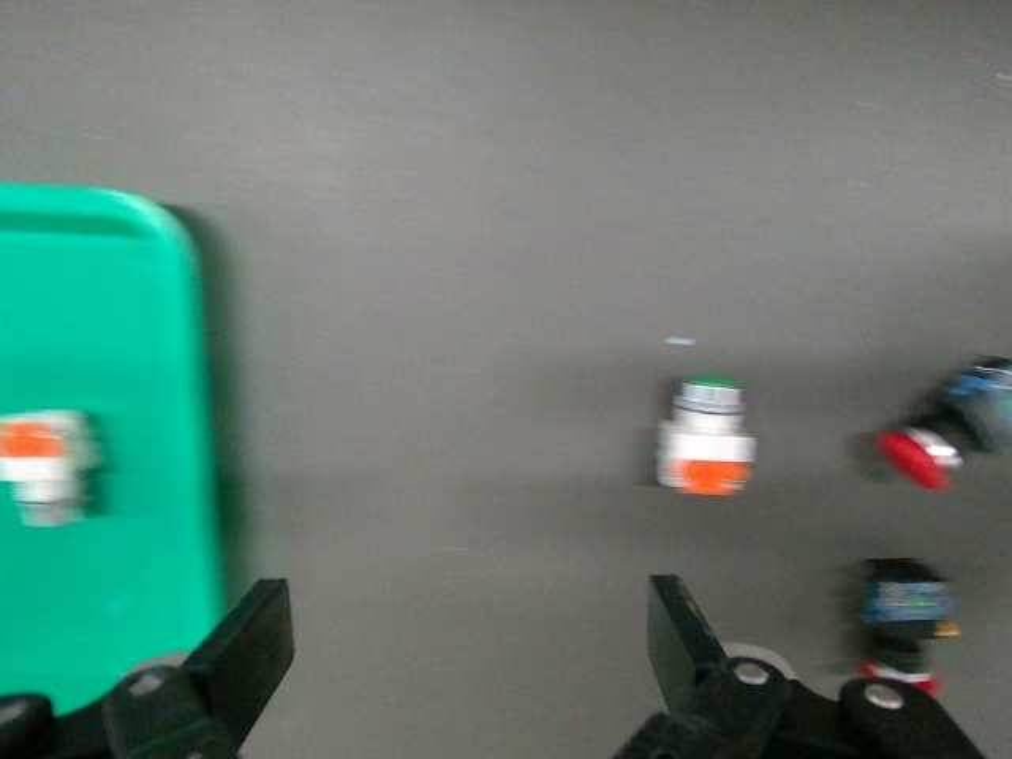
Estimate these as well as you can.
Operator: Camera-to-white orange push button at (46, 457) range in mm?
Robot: roughly 337 mm
